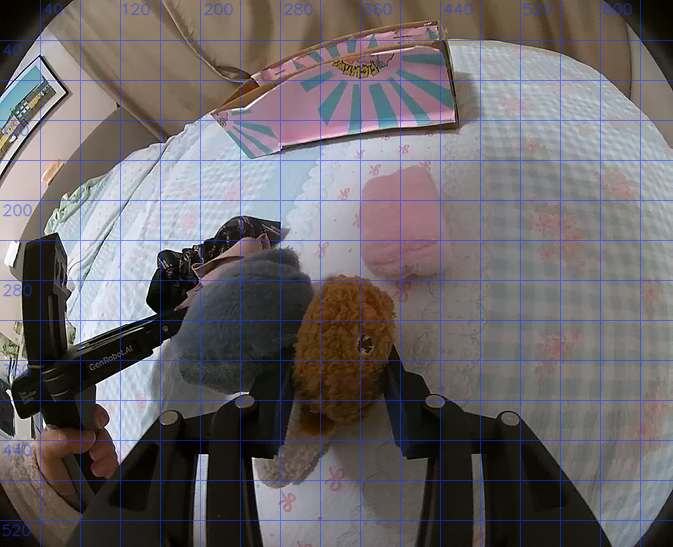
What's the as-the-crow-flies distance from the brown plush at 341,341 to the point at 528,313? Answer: 4.4 in
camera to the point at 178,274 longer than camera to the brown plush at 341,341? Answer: Yes
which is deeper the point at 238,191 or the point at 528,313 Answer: The point at 238,191
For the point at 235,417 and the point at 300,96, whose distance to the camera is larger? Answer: The point at 300,96
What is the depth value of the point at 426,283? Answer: 6.2 in
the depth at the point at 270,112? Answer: 10.0 in
